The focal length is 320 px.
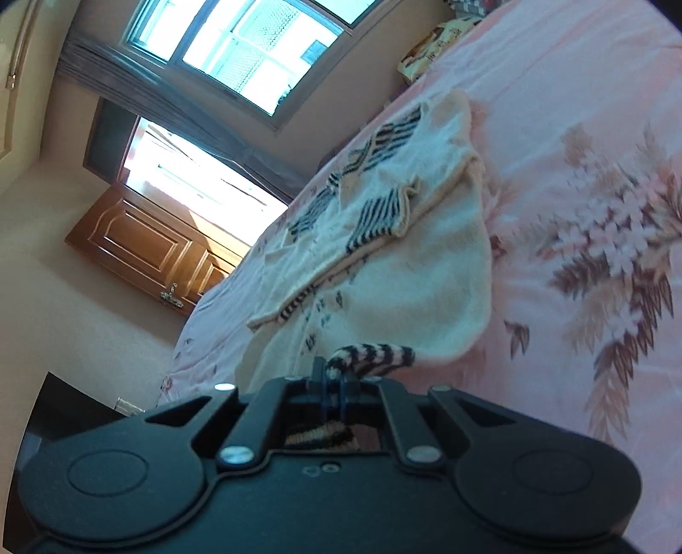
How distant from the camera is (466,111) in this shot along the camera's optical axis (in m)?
0.302

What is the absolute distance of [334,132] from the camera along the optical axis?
6.431ft

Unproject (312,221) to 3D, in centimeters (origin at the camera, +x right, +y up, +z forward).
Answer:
(-3.8, 12.2, 55.1)

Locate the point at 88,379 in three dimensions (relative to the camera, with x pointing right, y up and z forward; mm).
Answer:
(-1700, -614, 1647)

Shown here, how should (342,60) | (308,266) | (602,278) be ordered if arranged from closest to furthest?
(602,278)
(308,266)
(342,60)

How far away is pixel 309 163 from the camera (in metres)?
2.142

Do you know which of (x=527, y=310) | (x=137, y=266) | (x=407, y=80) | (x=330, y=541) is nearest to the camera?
(x=330, y=541)

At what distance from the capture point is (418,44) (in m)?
1.372

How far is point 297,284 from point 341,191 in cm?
16.6

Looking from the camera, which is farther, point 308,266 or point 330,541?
point 308,266

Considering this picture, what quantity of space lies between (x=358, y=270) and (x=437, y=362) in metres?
0.169

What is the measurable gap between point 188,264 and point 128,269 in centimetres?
52.8

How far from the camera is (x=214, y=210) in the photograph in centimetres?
299.5

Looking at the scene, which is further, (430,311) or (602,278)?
(430,311)

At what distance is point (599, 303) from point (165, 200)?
312.0 centimetres

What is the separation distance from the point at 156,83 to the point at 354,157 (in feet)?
6.637

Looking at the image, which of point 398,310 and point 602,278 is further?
point 398,310

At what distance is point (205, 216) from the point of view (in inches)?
111.73

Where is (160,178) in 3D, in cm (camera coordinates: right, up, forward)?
(-174.3, 112.9, 270.8)

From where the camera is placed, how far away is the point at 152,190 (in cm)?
253.5

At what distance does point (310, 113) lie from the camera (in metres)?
1.893

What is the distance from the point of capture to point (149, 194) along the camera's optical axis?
2.494m

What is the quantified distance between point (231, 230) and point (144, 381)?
1.700m
